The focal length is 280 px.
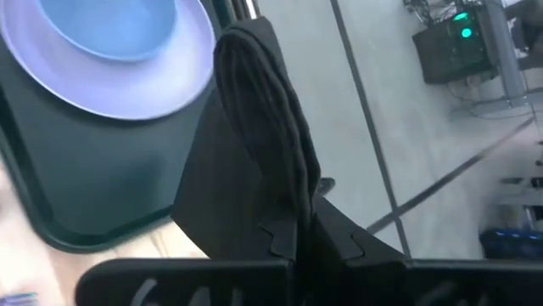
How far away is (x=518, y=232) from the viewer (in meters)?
2.509

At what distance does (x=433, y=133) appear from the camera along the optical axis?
2488mm

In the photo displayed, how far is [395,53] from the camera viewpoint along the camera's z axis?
2351 millimetres

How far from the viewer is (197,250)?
421 millimetres

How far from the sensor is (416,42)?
8.305ft

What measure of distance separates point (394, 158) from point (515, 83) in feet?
4.013

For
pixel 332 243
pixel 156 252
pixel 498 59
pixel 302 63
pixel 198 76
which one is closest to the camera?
pixel 332 243

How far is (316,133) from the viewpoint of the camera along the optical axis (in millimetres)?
1766

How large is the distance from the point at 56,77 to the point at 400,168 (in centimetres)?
224.2

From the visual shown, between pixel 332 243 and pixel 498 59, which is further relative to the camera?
pixel 498 59

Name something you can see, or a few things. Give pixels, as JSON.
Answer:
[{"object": "black folded cloth", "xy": [254, 110]}]

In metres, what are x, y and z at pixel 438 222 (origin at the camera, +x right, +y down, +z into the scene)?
(1.426, 0.582, 2.343)

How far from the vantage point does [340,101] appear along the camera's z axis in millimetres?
1925

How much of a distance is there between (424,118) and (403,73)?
1.473ft

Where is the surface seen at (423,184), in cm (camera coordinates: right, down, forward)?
(127.8, 25.0, 230.6)

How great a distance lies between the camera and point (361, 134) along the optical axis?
199.5 cm

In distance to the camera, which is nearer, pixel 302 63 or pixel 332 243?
pixel 332 243

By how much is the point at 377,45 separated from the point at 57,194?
2.393m
